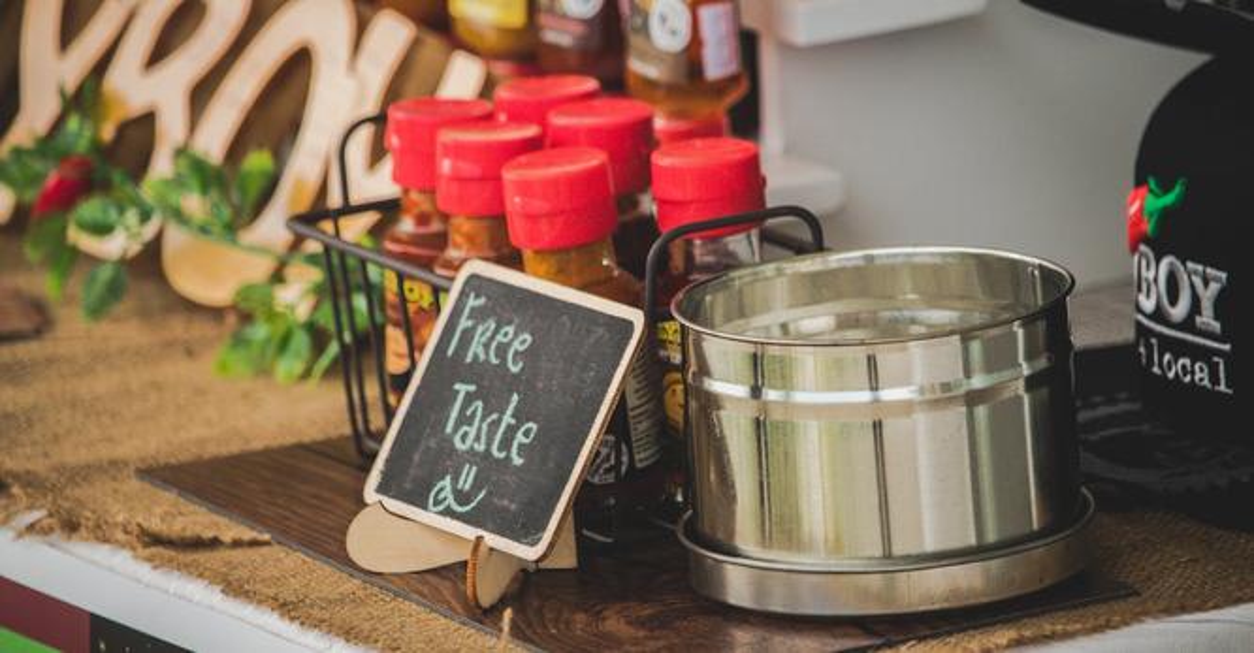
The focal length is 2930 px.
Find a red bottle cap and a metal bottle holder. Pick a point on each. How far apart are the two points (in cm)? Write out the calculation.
Red bottle cap: pixel (707, 183), depth: about 103.3 cm
Metal bottle holder: pixel (360, 260), depth: about 118.0 cm
Gap across the image: about 13.8 cm
Depth gap = 118.0 - 103.3 = 14.7 cm
Straight-line distance = sqrt(gap across the image^2 + depth gap^2) = sqrt(13.8^2 + 14.7^2) = 20.2 cm
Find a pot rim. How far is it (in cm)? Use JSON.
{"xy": [870, 253], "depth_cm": 102.0}
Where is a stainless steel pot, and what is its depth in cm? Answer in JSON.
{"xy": [880, 407], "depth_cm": 92.8}
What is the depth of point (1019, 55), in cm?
137.1
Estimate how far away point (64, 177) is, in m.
1.524
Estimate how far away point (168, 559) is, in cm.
111.5
